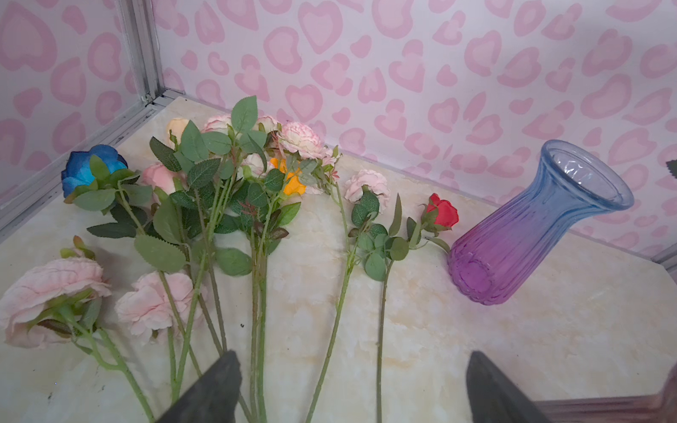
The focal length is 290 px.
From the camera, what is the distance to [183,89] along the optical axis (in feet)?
1.92

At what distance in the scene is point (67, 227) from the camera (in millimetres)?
346

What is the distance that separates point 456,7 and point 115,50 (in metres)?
0.56

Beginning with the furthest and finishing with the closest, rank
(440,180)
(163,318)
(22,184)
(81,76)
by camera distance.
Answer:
(440,180) → (81,76) → (22,184) → (163,318)

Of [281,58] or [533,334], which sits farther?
[281,58]

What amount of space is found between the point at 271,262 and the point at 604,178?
1.354 feet

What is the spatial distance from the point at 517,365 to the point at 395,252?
0.21m

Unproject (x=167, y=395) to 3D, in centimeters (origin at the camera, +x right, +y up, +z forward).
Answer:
(-15.6, -15.8, 27.3)

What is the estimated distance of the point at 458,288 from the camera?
0.44 meters

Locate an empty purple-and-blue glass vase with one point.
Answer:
(523, 237)

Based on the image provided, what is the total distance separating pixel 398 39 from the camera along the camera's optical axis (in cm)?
45.9

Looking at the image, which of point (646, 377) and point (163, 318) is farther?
point (646, 377)

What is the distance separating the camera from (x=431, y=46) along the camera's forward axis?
45.8 cm

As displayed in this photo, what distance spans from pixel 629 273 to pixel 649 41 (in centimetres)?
42.5

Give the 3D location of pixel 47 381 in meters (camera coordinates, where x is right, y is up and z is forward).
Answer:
(-0.250, -0.137, 0.260)

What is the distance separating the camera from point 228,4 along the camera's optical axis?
18.50 inches

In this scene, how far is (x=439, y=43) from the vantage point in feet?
1.49

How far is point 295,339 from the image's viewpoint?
13.04 inches
